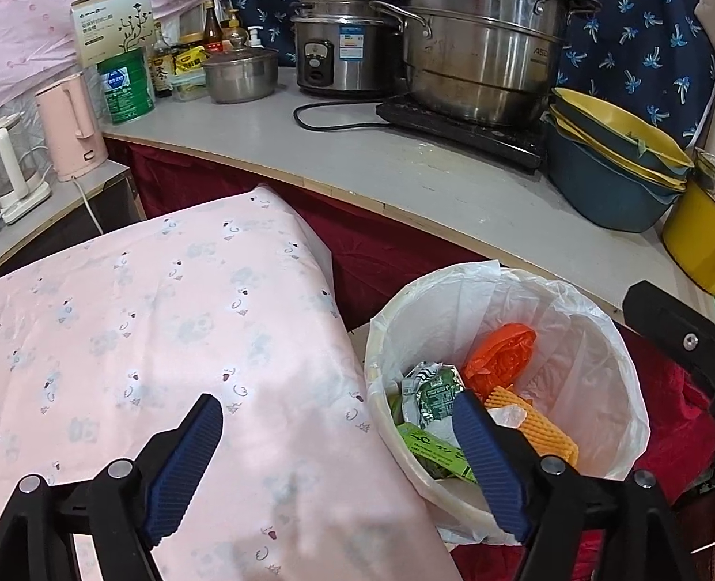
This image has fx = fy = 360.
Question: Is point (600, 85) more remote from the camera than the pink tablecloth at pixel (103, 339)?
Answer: Yes.

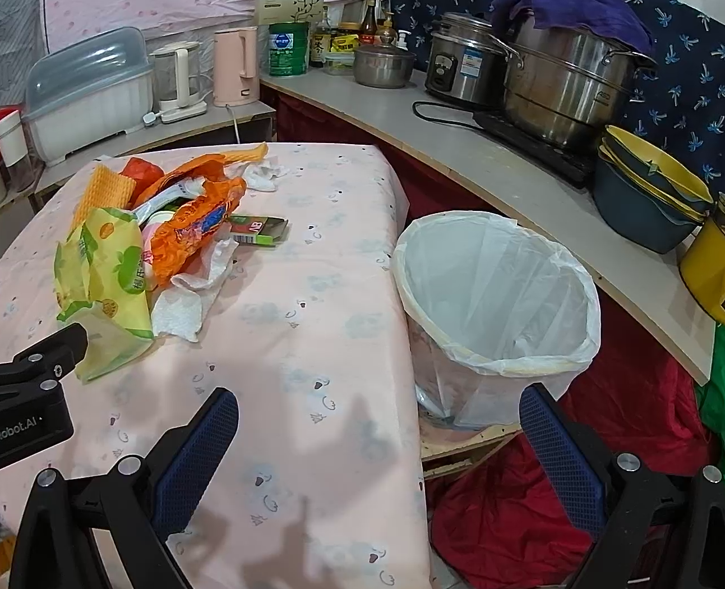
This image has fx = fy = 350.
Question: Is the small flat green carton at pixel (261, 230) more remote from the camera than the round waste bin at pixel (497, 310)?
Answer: No.

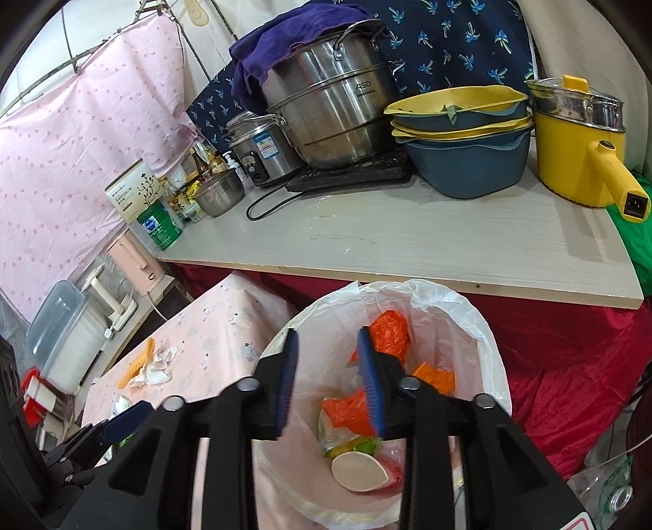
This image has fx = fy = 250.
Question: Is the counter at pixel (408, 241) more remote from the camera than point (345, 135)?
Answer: No.

